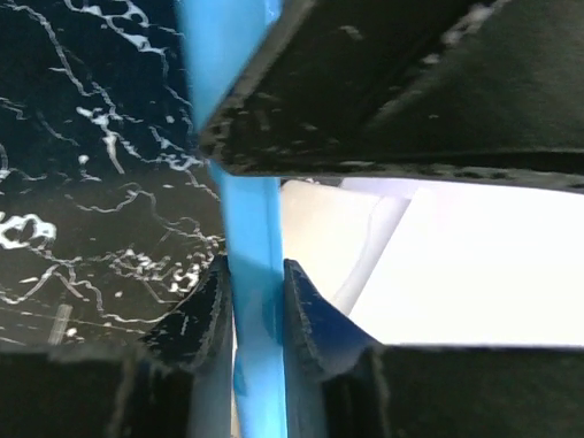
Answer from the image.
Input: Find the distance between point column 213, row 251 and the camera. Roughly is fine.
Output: approximately 49 cm
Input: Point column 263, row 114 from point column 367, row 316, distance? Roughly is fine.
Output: approximately 35 cm
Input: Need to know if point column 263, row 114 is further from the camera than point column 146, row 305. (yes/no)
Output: no
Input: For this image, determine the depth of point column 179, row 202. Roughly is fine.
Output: approximately 42 cm
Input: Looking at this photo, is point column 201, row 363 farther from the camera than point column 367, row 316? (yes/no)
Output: no
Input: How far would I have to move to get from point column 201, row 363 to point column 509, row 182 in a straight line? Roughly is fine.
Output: approximately 6 cm
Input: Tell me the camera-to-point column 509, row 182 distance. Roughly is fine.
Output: approximately 8 cm
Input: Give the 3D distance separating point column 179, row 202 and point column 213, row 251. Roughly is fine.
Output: approximately 9 cm
